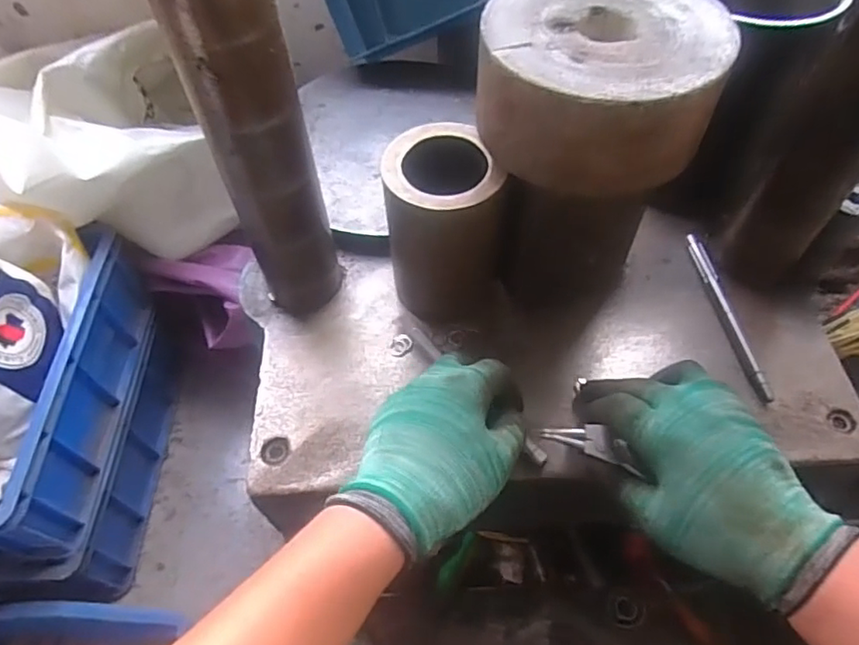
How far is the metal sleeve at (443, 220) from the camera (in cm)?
45.1
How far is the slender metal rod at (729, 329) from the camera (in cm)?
48.7
